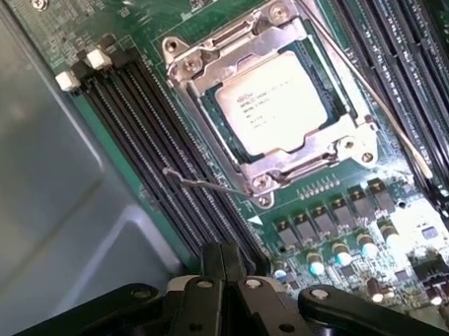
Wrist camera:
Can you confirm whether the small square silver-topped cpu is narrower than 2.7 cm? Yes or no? no
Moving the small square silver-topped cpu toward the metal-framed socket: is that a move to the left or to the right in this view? left
